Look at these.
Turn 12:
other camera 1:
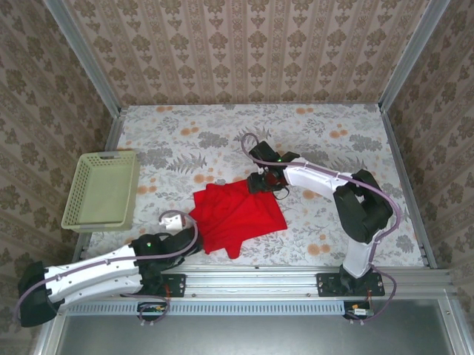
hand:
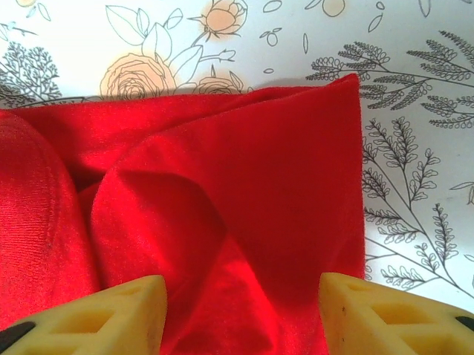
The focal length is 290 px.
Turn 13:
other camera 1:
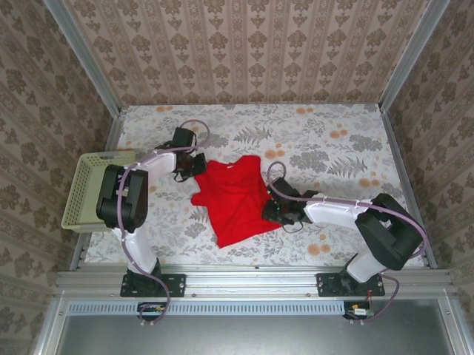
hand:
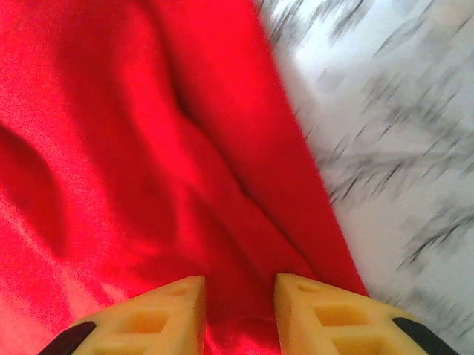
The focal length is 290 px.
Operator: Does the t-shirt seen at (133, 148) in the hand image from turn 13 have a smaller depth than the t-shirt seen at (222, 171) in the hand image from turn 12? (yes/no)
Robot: Yes
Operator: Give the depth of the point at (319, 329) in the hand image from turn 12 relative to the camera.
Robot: 0.12 metres
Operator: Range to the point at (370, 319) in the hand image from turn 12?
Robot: 0.06 metres
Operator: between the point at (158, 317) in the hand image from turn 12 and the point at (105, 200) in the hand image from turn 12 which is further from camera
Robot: The point at (105, 200) in the hand image from turn 12
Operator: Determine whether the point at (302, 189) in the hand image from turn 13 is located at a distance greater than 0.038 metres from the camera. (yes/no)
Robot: Yes
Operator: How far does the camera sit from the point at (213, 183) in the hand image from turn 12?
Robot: 0.12 metres
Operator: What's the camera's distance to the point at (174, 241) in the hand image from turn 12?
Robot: 0.12 metres
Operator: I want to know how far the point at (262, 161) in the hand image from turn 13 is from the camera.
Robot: 0.09 metres
